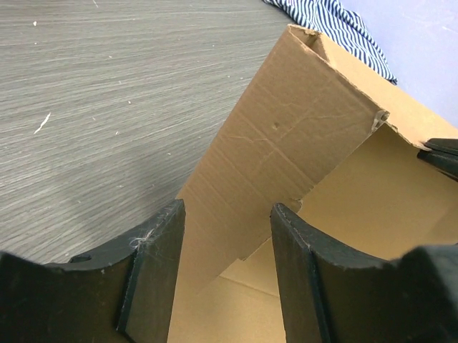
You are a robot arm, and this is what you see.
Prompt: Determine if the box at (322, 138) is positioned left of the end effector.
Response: No

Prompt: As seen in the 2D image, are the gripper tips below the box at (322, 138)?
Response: Yes

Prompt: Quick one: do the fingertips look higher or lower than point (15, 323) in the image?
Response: Higher

